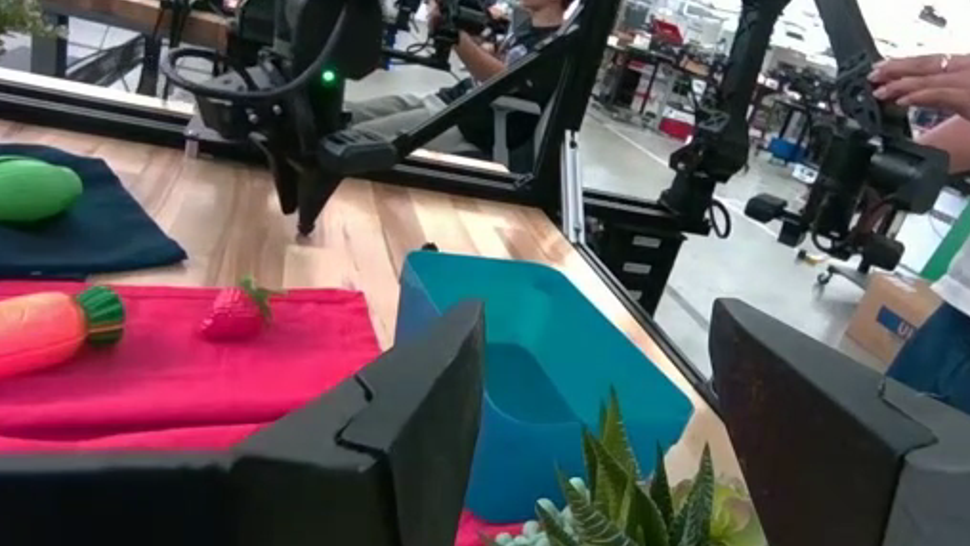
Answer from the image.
fingertips to the carrot along approach axis ... 16.9 cm
in-plane offset from the gripper's centerline to the red cloth at (174,390) ... left 21.3 cm; down 14.0 cm
the strawberry from gripper fingertips ... 35.0 cm
shift to point the jaws at the carrot ... left 27.4 cm; down 9.9 cm
the red cloth at (174,390) depth ... 32.8 cm
